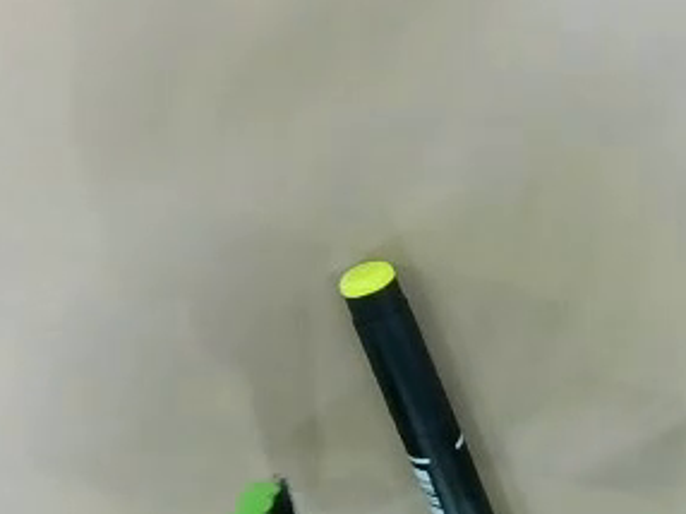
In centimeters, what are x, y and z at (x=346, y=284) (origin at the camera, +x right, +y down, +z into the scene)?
(0.1, 0.4, 14.0)

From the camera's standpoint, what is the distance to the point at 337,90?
0.436 ft

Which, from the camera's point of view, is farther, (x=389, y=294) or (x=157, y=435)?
(x=157, y=435)

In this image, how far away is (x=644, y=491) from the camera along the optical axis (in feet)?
0.51

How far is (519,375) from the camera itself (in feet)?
0.49

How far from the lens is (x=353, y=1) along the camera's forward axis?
0.13 metres

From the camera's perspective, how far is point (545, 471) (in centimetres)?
15.6

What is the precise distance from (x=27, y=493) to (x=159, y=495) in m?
0.03

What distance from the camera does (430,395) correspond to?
143 mm

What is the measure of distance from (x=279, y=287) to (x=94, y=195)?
35mm

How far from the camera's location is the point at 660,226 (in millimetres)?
135

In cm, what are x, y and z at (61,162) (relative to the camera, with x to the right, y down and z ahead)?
(-4.9, -1.6, 14.3)

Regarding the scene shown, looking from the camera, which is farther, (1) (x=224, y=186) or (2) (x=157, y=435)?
(2) (x=157, y=435)

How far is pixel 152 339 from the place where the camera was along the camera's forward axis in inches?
6.09

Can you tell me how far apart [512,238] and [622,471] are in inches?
2.06

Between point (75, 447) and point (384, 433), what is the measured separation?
63 millimetres

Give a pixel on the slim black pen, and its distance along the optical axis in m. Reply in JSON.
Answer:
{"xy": [452, 498], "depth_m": 0.149}
